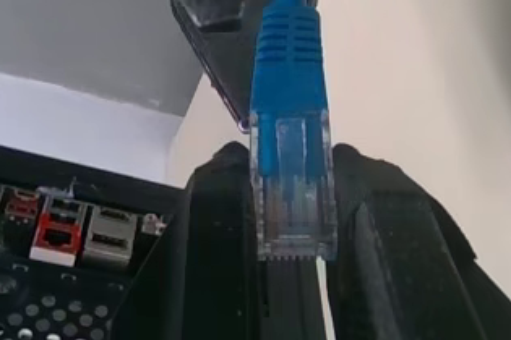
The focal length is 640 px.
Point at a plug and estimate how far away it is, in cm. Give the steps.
Pixel: (292, 159)
Edge pixels: (283, 3), (297, 259)
Size in pixels = √((297 - 283)² + (259 - 3)²) = 256 px
Physical size ≈ 3.5 cm
Depth = focal length · physical size / size in pixels = 640 · 3.5 / 256 = 8.8 cm
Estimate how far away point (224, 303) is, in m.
0.065
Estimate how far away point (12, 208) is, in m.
0.274
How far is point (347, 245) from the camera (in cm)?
7.8
